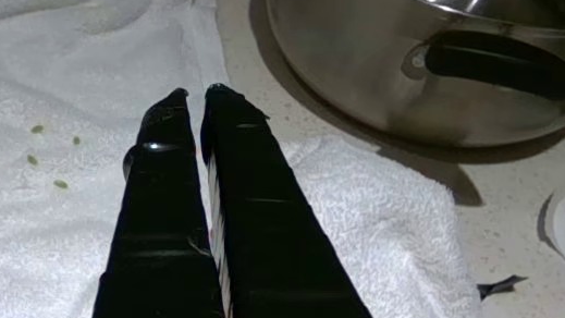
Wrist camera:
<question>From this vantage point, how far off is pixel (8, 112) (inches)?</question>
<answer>16.0</answer>
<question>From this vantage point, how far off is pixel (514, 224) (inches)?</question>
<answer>17.9</answer>
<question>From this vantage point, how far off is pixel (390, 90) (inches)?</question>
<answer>17.6</answer>
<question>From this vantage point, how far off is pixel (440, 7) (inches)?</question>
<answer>15.6</answer>
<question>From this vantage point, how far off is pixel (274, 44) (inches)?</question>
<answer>20.9</answer>
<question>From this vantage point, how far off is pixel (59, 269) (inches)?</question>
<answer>13.5</answer>
